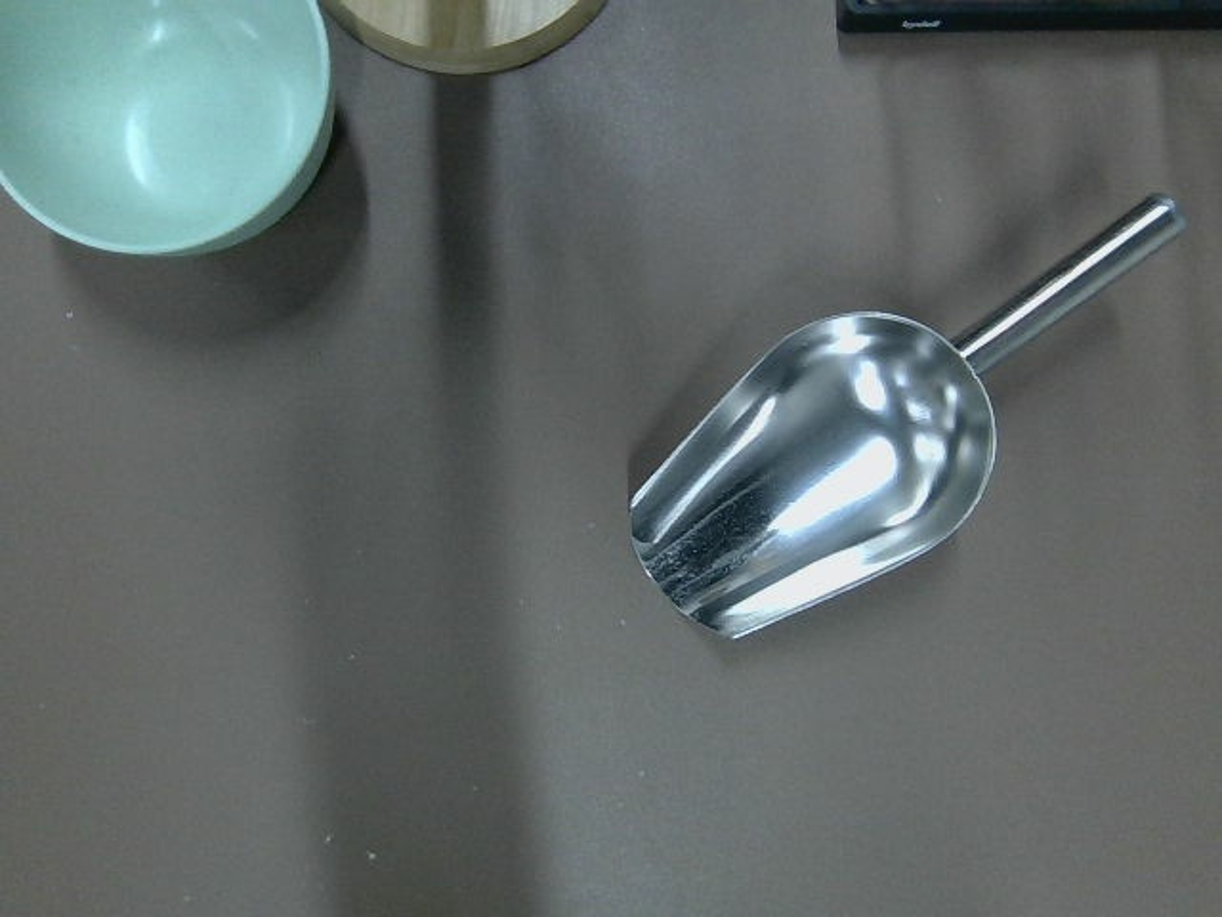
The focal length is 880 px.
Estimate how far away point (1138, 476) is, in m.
0.376
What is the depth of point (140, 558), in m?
0.375
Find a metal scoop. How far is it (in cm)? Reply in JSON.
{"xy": [842, 459], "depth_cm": 35.3}
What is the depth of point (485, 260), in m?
0.380
